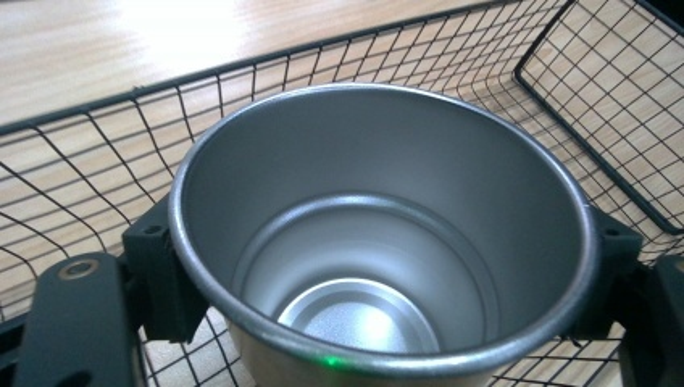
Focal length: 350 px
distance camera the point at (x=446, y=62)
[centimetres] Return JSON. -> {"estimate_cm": 25.0}
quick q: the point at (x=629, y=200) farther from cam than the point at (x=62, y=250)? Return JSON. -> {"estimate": true}
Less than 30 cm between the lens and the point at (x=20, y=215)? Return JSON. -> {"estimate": true}
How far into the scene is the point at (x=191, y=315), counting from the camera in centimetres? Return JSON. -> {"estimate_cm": 8.0}
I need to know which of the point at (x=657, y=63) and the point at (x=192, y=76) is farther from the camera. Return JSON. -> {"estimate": "point at (x=657, y=63)"}
